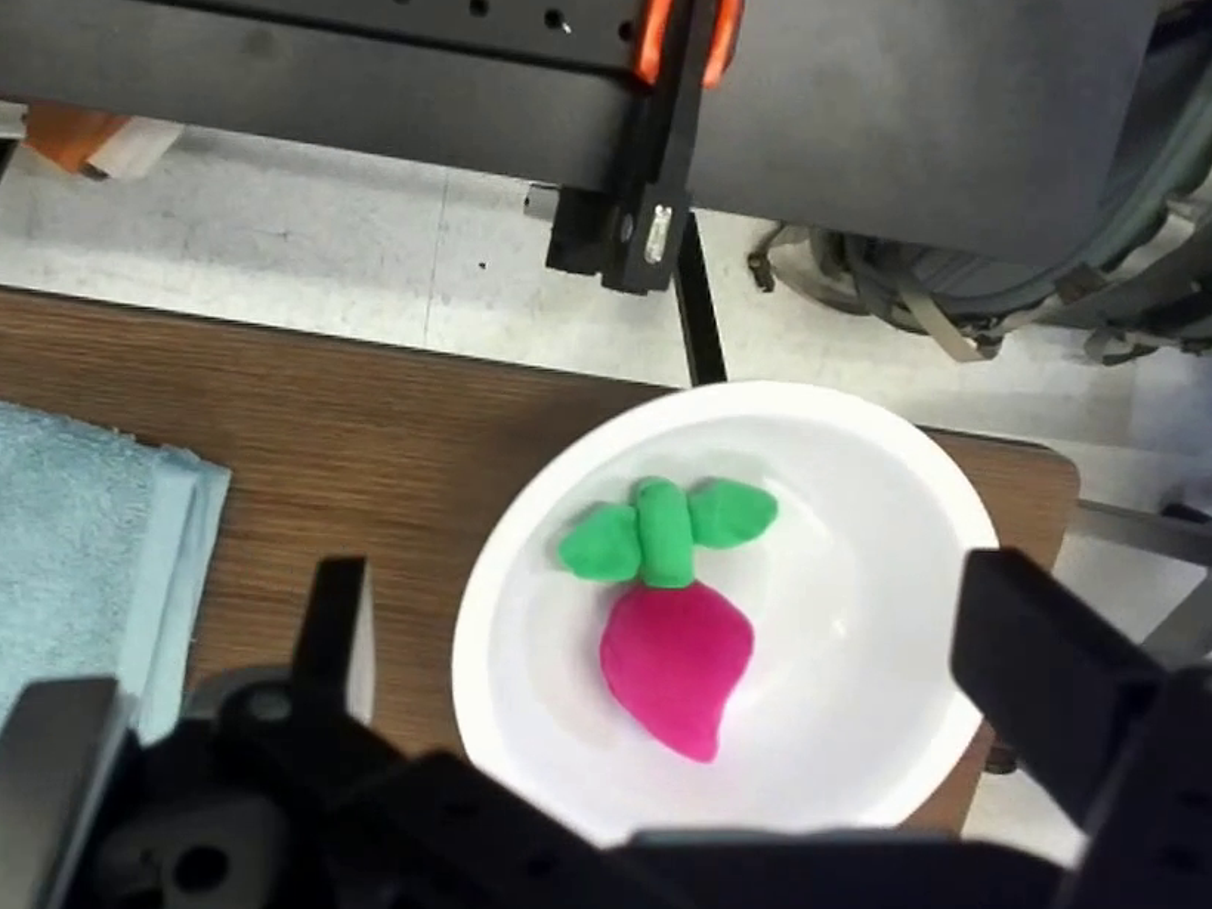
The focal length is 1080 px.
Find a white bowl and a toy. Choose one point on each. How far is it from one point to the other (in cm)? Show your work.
White bowl: at (853, 720), depth ~ 48.1 cm
Toy: at (676, 639), depth ~ 45.1 cm
Offset in the image plane ~ 9.3 cm
Depth offset = 48.1 - 45.1 = 3.0 cm
Straight-line distance = sqrt(offset in the image plane**2 + depth offset**2) = sqrt(9.3**2 + 3.0**2) = 9.8 cm
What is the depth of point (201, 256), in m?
1.147
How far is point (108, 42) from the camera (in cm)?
37.1
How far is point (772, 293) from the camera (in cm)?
129.2
